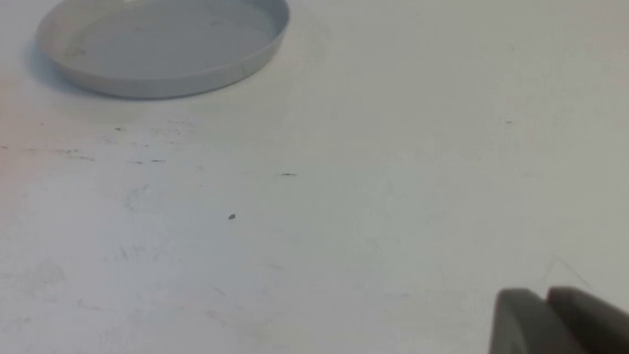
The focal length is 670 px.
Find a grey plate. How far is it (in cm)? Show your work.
Location: (164, 32)
Edges: (35, 47), (287, 24)
Apparent span = √((287 − 35)² + (47 − 24)²) = 253 px
Actual span ≈ 17.8 cm
Depth = focal length × actual span ÷ apparent span = 670 × 17.8 ÷ 253 = 47.1 cm
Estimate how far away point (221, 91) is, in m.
0.447
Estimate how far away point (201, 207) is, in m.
0.354
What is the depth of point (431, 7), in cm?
53.7
